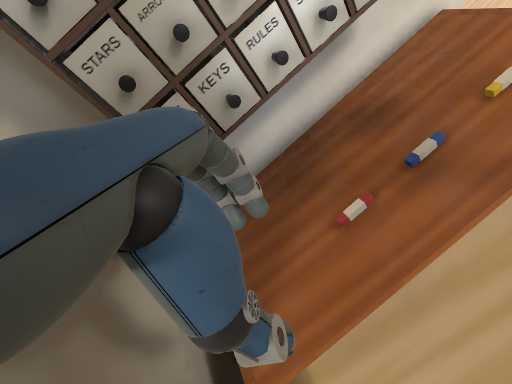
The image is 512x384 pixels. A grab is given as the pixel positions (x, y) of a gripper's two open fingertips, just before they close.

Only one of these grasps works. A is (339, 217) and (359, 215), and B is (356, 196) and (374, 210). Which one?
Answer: B

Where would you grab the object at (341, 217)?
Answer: [[336, 229], [375, 192]]

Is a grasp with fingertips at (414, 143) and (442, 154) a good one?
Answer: Yes

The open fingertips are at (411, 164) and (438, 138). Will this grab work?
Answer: No

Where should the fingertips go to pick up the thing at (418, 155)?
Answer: [[416, 146], [435, 155]]

